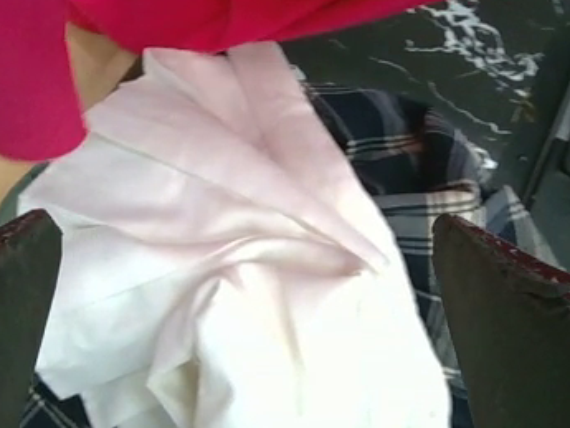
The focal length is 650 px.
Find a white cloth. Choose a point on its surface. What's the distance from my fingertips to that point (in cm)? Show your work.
Where the fingertips would meet: at (250, 237), depth ≈ 14.9 cm
White cloth: at (235, 328), depth ≈ 33.1 cm
Forward = object depth - fingertip depth = 33.1 - 14.9 = 18.2 cm
Right of the fingertips ≈ -1.0 cm
Down from the fingertips ≈ 7.0 cm
Distance = √(forward² + right² + down²) = √(18.2² + (-1.0)² + 7.0²) = 19.5 cm
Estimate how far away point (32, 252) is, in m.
0.128
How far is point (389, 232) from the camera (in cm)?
41.0
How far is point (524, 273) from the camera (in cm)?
10.6
